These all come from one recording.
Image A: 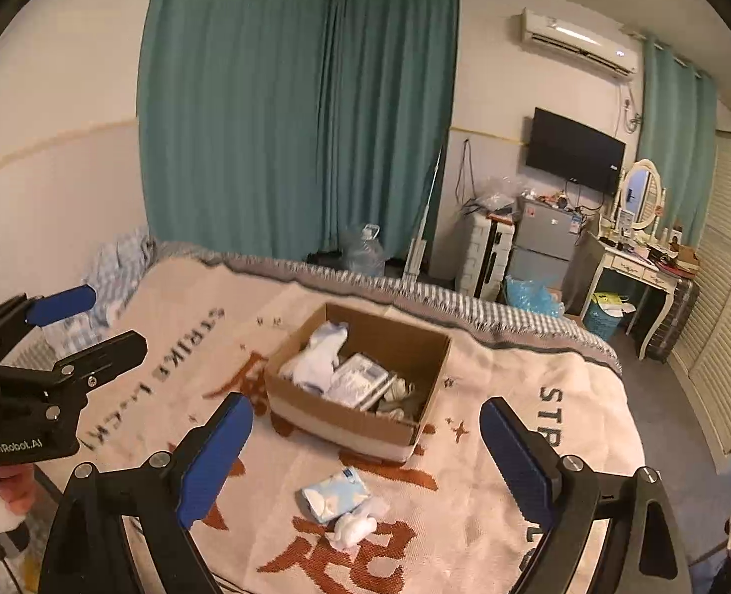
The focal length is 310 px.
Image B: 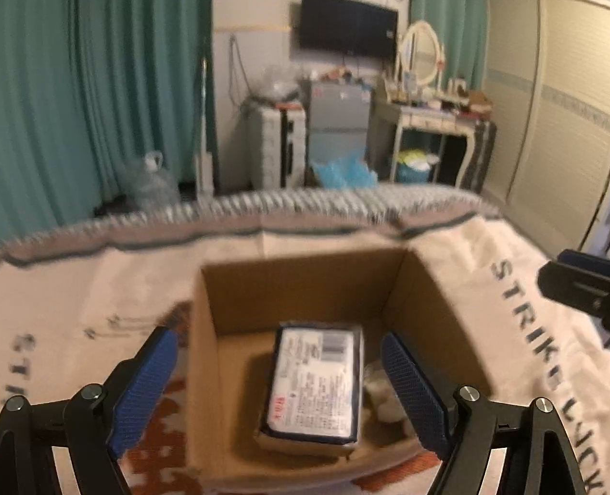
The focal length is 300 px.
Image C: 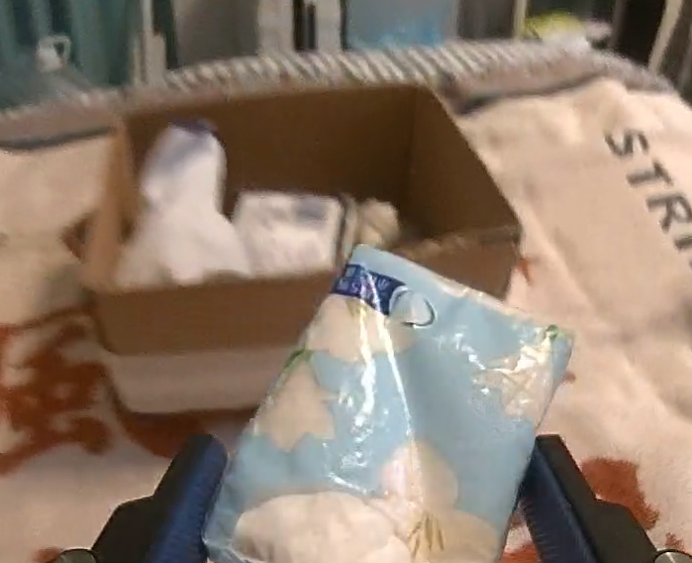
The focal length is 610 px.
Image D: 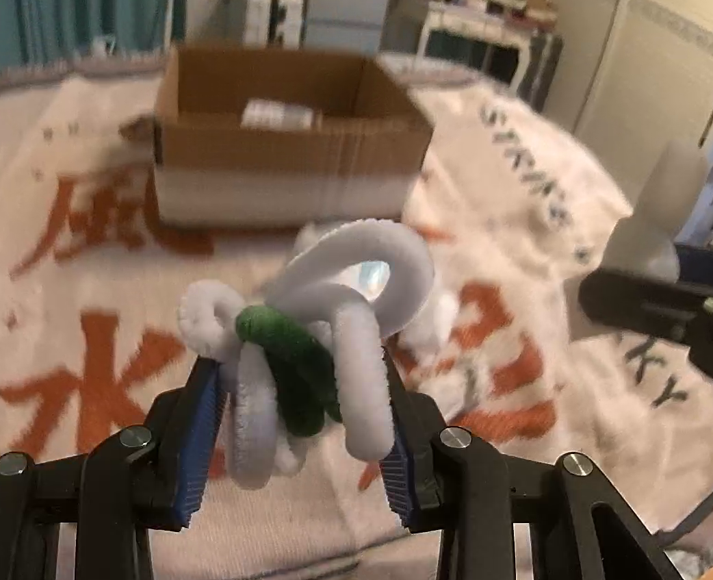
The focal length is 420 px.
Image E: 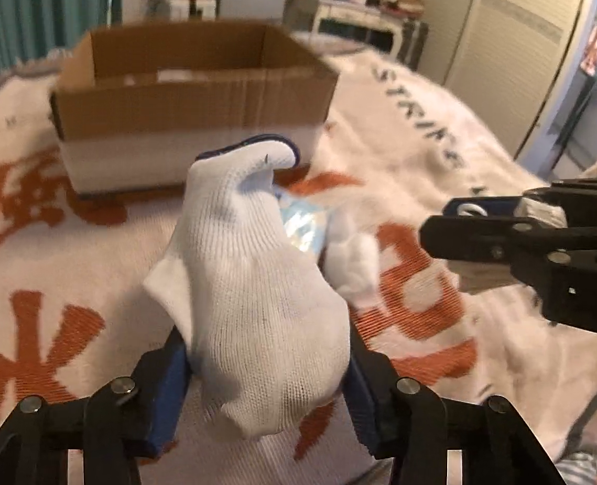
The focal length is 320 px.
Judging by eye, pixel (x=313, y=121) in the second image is 1615 millimeters from the camera.
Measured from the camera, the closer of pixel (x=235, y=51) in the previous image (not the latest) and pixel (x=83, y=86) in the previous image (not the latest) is pixel (x=235, y=51) in the previous image (not the latest).
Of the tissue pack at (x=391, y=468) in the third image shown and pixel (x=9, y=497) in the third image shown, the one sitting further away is pixel (x=9, y=497) in the third image shown.
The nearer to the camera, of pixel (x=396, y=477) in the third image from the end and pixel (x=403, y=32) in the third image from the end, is pixel (x=396, y=477) in the third image from the end.
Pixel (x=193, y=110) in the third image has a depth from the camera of 398 millimeters.
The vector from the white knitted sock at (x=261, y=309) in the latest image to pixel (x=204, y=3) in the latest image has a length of 1807 millimeters.
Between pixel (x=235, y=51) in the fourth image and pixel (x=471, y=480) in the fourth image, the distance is 438 millimeters.
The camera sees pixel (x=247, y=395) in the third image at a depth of 316 millimeters.
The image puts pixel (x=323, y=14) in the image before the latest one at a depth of 1591 millimeters.
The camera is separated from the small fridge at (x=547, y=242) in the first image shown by 1612 millimeters.
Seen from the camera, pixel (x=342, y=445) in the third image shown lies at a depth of 112 millimeters.
